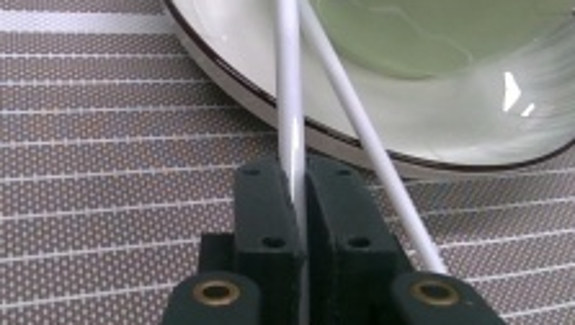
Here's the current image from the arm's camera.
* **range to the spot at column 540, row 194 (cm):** 21.8
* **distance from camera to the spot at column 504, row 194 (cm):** 21.2
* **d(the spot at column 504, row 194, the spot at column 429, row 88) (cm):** 4.8
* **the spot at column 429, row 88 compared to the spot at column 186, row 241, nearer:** spot at column 186, row 241
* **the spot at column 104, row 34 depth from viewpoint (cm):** 19.9
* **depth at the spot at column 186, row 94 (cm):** 19.4
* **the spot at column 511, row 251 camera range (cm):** 19.6
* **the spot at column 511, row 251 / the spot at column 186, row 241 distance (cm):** 11.1
